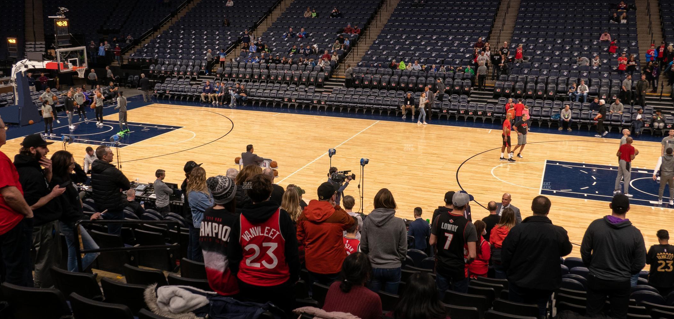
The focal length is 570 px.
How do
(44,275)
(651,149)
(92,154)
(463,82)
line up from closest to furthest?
(44,275) → (92,154) → (651,149) → (463,82)

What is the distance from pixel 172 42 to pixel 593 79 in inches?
964

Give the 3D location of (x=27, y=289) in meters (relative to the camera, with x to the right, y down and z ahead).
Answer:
(-2.32, 0.97, 4.21)

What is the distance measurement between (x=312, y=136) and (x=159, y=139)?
18.5 ft

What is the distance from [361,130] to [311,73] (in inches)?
305

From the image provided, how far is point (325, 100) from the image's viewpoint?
27933 millimetres

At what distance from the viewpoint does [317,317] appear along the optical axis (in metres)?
3.83

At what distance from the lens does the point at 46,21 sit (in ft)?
126

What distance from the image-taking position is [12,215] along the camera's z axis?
4801mm

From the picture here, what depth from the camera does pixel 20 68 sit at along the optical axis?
23131 millimetres

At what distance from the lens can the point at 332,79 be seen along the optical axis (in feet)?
99.0

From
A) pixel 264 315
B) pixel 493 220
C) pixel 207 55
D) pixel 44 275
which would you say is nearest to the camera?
pixel 264 315

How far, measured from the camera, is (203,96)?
1169 inches

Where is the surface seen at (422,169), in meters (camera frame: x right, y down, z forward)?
(2.57, 0.30, 17.11)

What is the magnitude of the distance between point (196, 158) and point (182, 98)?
13.8 meters

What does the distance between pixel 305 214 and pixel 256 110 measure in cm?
2248

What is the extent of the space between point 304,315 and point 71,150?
17545mm

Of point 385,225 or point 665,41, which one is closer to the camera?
point 385,225

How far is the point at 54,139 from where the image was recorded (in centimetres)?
2083

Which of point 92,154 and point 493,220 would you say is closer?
point 493,220

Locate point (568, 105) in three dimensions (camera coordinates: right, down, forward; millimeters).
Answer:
(9417, -2199, 23361)

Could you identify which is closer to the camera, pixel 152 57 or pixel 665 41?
pixel 665 41

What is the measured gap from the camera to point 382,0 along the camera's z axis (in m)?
35.4
